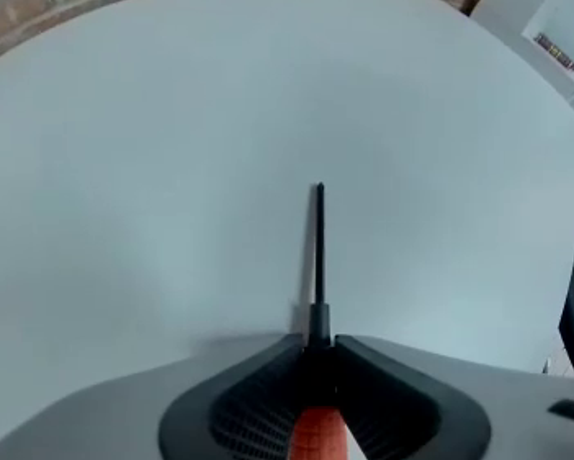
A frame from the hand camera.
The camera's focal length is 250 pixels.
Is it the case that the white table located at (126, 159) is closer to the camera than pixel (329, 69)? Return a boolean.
true
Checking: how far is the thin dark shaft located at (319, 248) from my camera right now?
12.8 cm
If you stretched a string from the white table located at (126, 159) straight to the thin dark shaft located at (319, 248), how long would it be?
13.0 cm
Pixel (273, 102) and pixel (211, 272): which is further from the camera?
pixel (273, 102)
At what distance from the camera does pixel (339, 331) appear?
11.6 cm
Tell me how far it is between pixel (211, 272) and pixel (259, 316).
3.1 cm
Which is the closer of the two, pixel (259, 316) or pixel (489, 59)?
pixel (259, 316)
